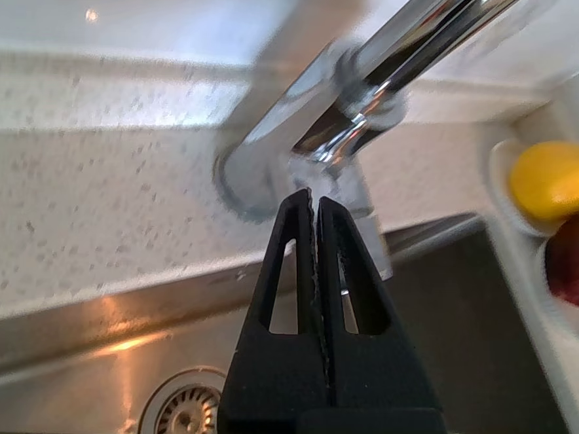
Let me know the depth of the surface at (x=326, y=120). 20 centimeters
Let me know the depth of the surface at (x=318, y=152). 21 centimeters
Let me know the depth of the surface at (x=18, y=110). 19 centimeters
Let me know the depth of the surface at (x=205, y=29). 20 centimeters
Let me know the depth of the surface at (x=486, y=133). 45 centimeters
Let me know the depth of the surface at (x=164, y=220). 22 centimeters
